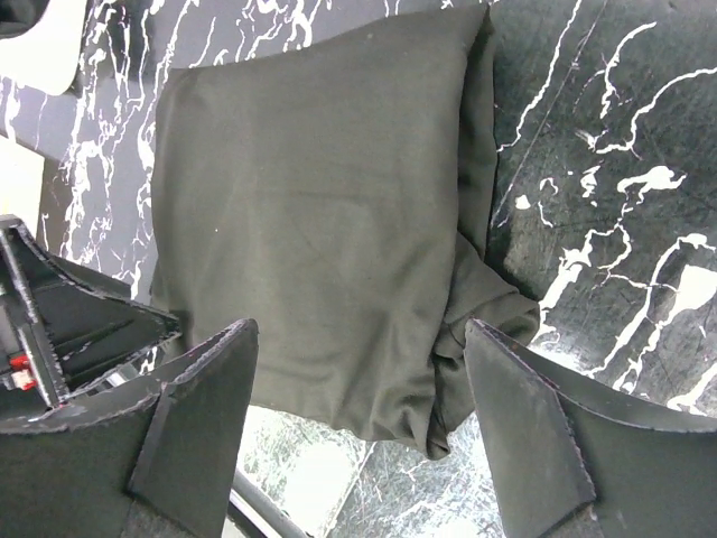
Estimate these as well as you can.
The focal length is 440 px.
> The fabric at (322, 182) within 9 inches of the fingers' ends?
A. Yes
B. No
A. Yes
